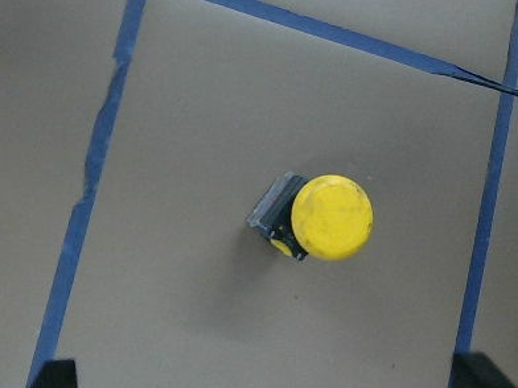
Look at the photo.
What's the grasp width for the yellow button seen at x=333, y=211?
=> ~3.7 centimeters.
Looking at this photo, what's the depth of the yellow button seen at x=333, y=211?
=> ~27.7 centimeters.
